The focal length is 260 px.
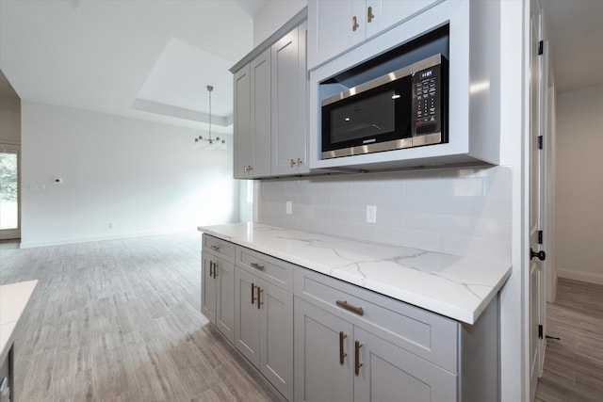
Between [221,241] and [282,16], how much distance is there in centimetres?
212

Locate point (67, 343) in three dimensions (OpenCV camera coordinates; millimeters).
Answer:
(-1866, 1134, 2092)

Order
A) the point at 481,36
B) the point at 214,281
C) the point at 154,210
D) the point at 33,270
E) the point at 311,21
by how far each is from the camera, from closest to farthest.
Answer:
the point at 481,36 < the point at 311,21 < the point at 214,281 < the point at 33,270 < the point at 154,210

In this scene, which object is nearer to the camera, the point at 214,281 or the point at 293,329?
the point at 293,329

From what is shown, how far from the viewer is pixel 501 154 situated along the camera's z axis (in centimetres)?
121

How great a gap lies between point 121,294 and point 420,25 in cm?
374

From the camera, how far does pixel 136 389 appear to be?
162 cm

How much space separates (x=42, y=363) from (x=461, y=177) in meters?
2.95

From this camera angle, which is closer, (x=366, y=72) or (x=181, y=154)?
(x=366, y=72)

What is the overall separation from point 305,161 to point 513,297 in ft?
4.34

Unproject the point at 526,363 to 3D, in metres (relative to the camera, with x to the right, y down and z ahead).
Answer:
(1.05, 0.76, 1.23)

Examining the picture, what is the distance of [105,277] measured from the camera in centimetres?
363

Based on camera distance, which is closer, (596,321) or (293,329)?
(293,329)

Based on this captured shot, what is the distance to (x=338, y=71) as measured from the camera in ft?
4.66

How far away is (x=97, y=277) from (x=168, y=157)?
3979 millimetres

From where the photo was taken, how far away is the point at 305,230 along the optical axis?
7.21ft

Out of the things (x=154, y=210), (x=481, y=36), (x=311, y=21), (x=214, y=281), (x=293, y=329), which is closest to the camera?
(x=481, y=36)

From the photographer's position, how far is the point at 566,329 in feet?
7.50

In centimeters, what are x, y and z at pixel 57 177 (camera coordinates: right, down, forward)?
(-511, -49, 549)

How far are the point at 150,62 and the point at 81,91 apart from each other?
2064 mm

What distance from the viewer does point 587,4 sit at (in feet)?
6.28

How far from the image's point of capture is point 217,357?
75.6 inches

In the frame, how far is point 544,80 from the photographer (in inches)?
69.7
